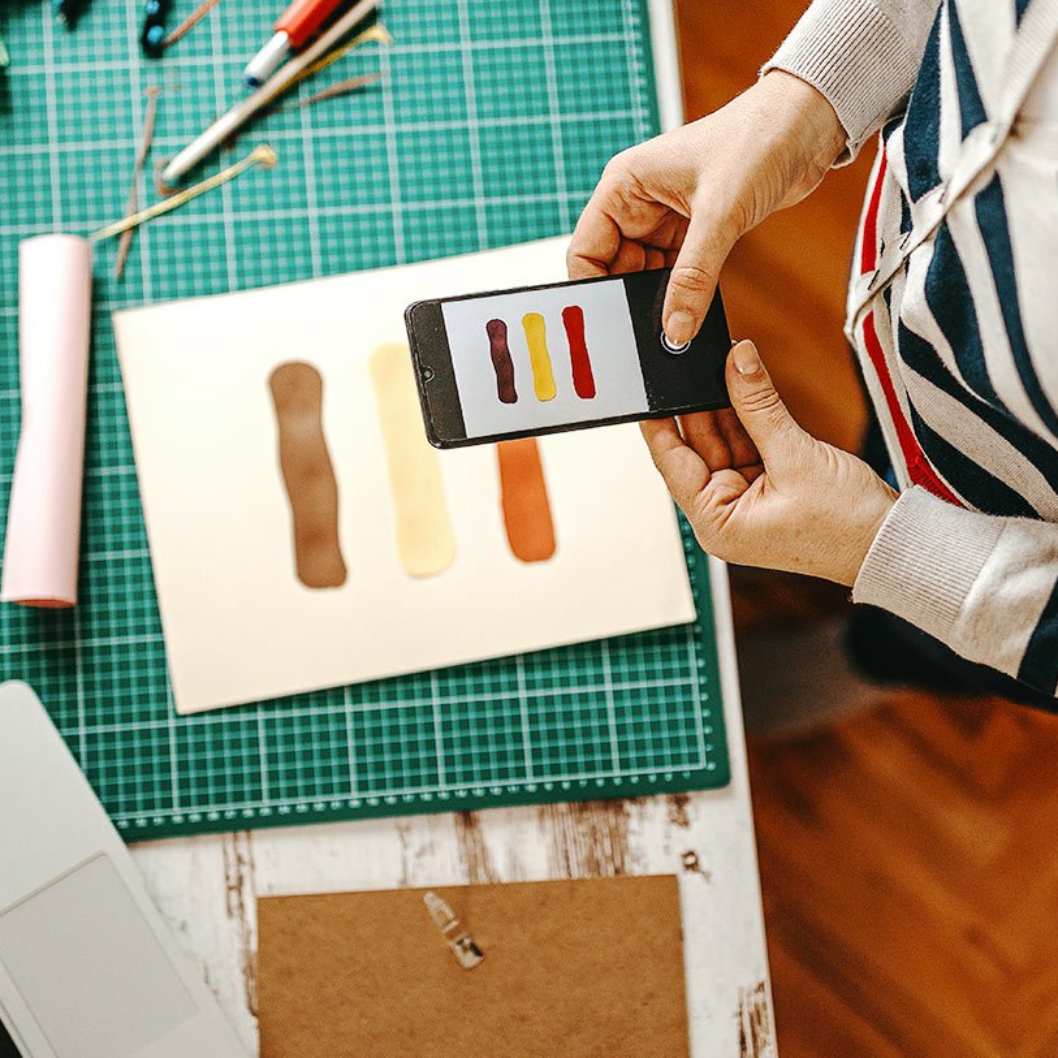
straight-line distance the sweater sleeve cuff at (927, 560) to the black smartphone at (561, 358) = 20.5 centimetres
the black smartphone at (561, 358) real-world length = 15.2 centimetres
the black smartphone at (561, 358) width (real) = 7.2 centimetres
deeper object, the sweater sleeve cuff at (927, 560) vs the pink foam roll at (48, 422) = The pink foam roll
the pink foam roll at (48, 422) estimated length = 19.9 centimetres
